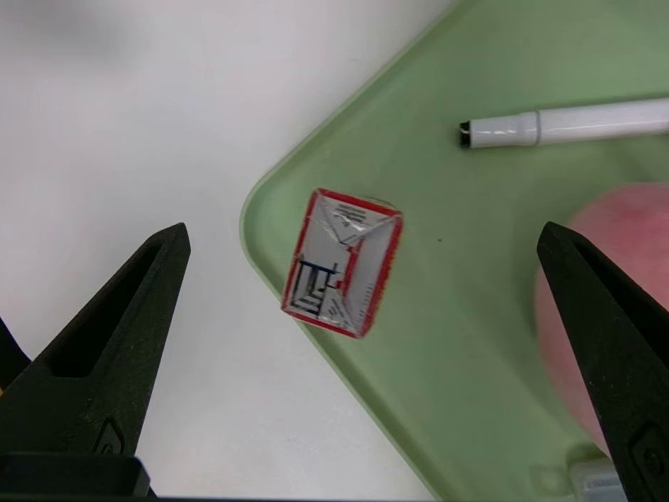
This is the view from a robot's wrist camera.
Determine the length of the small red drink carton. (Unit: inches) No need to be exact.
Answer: 2
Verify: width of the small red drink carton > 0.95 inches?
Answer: Yes.
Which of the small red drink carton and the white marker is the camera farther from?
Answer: white marker
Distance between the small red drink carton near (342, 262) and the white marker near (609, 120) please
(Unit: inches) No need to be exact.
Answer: 6
